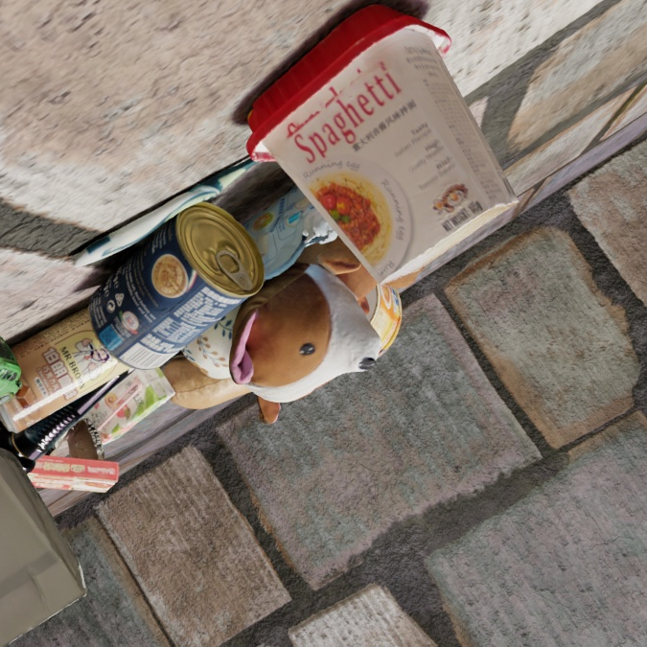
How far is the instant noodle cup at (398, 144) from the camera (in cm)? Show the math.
Opposite edges: (310, 51), (471, 234)
Real size ~ 13.9 cm
Size in pixels = sqrt((471 - 310)**2 + (234 - 51)**2) = 244 px
Focal length ~ 880 px
Distance from the camera = focal length * real size / size in pixels = 880 * 13.9 / 244 = 50.1 cm
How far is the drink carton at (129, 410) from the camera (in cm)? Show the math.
Opposite edges: (93, 429), (164, 376)
Real size ~ 11.4 cm
Size in pixels = sqrt((164 - 93)**2 + (429 - 376)**2) = 89 px
Distance from the camera = focal length * real size / size in pixels = 880 * 11.4 / 89 = 112.7 cm
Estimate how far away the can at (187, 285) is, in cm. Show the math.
Opposite edges: (100, 342), (246, 231)
Real size ~ 12.9 cm
Size in pixels = sqrt((246 - 100)**2 + (342 - 231)**2) = 183 px
Distance from the camera = focal length * real size / size in pixels = 880 * 12.9 / 183 = 62.0 cm
